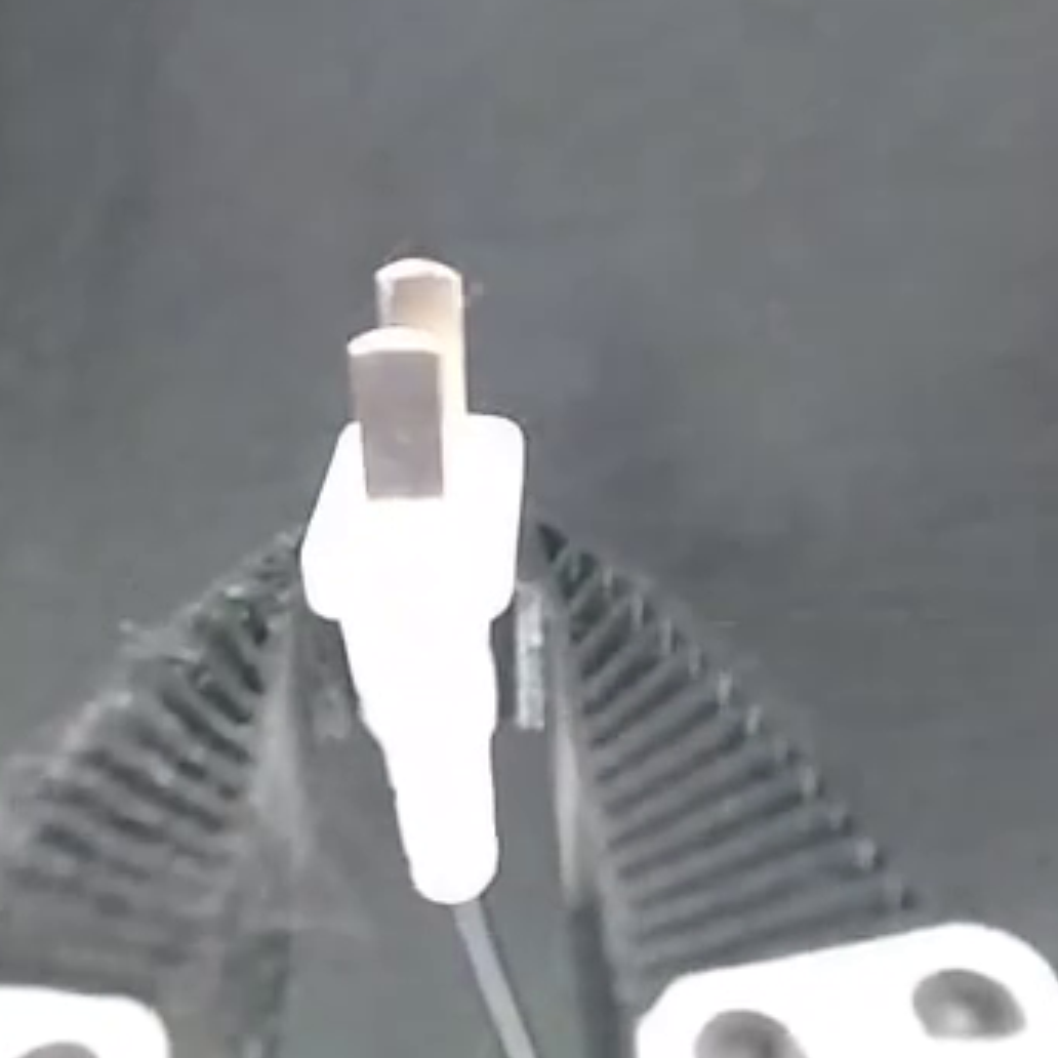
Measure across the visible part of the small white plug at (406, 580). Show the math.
Real size ≈ 1.8 cm
Endpoints: (304, 573), (512, 588)
Size in pixels = √((512 - 304)² + (588 - 573)²) = 209 px
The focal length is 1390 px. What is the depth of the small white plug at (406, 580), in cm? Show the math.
Distance from the camera = focal length · real size / size in pixels = 1390 · 1.8 / 209 = 12.0 cm
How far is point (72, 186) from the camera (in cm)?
14.4
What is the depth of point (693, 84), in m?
0.152
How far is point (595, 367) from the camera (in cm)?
15.8
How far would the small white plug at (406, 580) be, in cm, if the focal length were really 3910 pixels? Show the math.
Distance from the camera = focal length · real size / size in pixels = 3910 · 1.8 / 209 = 33.7 cm
